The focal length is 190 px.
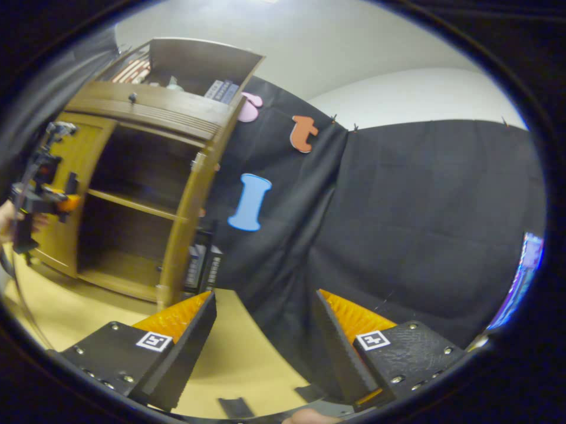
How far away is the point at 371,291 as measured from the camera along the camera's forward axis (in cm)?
71.9

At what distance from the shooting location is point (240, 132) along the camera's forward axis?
0.914 metres

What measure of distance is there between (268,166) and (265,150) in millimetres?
103

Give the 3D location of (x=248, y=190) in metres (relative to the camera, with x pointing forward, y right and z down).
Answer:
(0.962, -0.177, -0.127)

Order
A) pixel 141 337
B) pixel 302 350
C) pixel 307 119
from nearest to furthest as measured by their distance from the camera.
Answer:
1. pixel 141 337
2. pixel 302 350
3. pixel 307 119

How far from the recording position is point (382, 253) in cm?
75.9

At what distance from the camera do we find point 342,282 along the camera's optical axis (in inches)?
33.44

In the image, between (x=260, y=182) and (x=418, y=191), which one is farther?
(x=260, y=182)

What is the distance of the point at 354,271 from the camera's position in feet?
2.714

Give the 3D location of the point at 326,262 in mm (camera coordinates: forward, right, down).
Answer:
(972, 238, 309)

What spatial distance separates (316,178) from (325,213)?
0.246 m

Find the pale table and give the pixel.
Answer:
(235, 359)

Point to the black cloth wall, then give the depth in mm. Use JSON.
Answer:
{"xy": [418, 224], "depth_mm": 682}

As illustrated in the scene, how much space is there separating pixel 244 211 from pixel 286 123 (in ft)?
2.119

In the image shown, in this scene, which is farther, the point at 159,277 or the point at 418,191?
the point at 418,191

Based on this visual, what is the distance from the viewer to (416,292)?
55.7cm

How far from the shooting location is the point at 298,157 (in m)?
1.100

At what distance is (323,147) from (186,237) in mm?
1148

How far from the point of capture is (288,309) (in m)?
1.075
